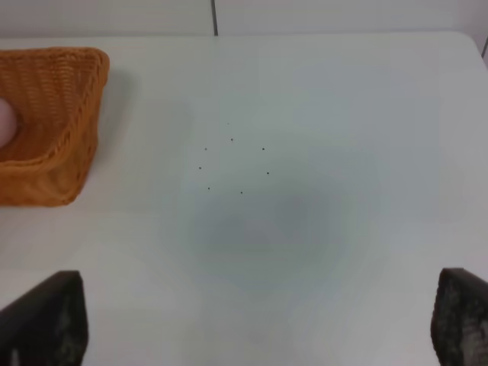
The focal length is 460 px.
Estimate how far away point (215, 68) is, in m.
0.64
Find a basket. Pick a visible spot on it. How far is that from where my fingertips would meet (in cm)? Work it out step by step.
Where the fingertips would meet: pixel (260, 303), depth ≈ 12.0 cm
Basket: pixel (53, 85), depth ≈ 53.3 cm
Ahead = object depth - fingertip depth = 53.3 - 12.0 = 41.3 cm
Right of the fingertips ≈ -22.1 cm
Down from the fingertips ≈ -14.6 cm
Straight-line distance = √(ahead² + right² + down²) = √(41.3² + (-22.1)² + (-14.6)²) = 49.1 cm
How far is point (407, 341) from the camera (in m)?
0.37
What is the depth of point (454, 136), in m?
0.52
